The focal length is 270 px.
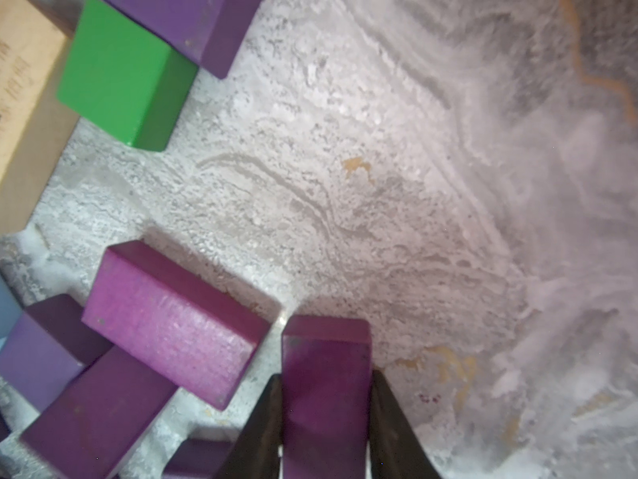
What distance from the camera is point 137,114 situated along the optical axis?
80 millimetres

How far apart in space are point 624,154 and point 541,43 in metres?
0.039

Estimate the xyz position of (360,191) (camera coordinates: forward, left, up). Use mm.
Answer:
(89, -14, 15)

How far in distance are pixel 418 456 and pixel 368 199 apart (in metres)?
0.065

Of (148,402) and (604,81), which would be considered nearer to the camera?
(604,81)

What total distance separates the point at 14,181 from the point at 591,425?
21.3 centimetres

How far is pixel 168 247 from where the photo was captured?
4.02 inches

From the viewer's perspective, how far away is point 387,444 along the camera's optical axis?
0.068 meters

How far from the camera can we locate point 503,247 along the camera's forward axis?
8.6 cm

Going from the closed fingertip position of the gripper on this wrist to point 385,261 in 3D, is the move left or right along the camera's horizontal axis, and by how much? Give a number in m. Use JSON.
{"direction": "right", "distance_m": 0.021}

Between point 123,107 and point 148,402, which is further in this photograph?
point 148,402

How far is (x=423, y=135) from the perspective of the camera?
0.274ft

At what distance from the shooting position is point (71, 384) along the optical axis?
0.097 m

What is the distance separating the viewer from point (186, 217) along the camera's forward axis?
3.90 inches

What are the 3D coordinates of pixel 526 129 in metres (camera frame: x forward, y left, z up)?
(0.079, -0.062, 0.031)

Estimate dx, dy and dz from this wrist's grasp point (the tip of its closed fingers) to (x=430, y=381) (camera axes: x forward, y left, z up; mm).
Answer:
(0, -38, 2)

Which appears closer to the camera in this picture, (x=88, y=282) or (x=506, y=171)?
(x=506, y=171)

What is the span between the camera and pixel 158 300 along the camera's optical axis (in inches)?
3.53

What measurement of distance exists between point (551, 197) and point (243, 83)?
0.103 m

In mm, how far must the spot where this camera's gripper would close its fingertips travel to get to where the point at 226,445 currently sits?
50

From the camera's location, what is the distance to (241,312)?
96 mm

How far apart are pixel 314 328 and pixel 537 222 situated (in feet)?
0.251

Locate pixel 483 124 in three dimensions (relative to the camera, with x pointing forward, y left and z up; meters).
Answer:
(0.081, -0.050, 0.032)

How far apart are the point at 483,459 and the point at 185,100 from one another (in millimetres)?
159

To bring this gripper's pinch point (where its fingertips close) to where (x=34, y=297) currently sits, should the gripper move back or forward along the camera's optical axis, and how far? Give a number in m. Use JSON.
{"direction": "forward", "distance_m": 0.019}
